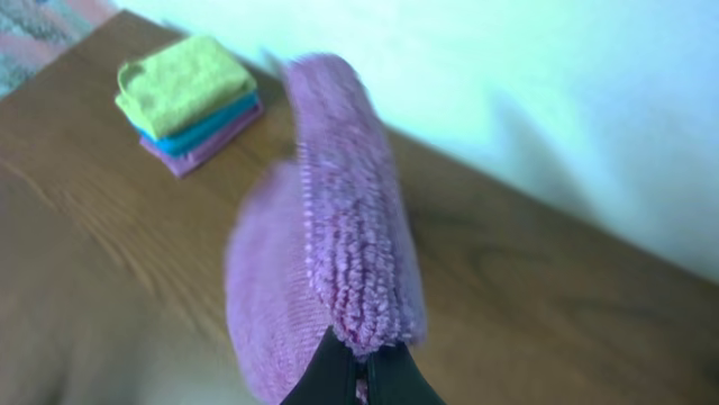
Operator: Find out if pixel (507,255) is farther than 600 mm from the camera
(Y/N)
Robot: N
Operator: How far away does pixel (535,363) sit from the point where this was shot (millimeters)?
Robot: I'd estimate 361 mm.
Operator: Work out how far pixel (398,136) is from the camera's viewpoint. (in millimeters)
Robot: That's 502 mm.
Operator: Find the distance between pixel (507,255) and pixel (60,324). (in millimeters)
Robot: 533 mm
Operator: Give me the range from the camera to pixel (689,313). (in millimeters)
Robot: About 366 mm.
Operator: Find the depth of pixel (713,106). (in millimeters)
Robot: I'd estimate 272 mm.
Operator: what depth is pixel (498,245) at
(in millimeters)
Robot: 418 mm from the camera.
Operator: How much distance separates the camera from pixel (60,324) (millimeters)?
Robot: I'd say 432 mm.
